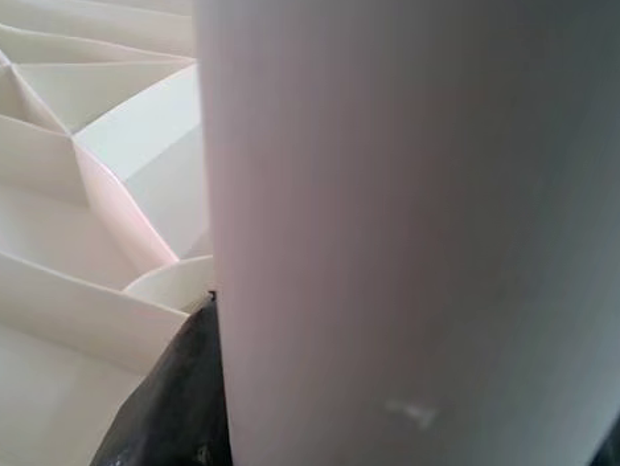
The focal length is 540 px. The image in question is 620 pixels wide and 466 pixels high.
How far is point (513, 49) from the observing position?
0.141 ft

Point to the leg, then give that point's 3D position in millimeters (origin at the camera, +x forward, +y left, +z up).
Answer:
(451, 224), at (50, -13, 1)

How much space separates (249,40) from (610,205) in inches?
1.43

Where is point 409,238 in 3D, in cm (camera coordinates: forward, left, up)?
(5.2, -1.0, -0.1)

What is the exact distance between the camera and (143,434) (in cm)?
5.8

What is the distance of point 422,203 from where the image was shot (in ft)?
0.16

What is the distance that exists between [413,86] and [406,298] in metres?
0.02

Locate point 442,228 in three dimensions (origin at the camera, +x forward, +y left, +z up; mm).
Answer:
(50, -13, 0)

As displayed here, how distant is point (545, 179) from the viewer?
4.7cm

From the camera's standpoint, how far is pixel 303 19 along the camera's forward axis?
0.05 metres

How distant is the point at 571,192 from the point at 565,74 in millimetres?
11

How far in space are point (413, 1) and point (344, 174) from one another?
0.02m

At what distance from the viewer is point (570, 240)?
0.05 m

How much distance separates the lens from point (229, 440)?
0.06m

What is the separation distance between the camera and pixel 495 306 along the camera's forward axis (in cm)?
5.4
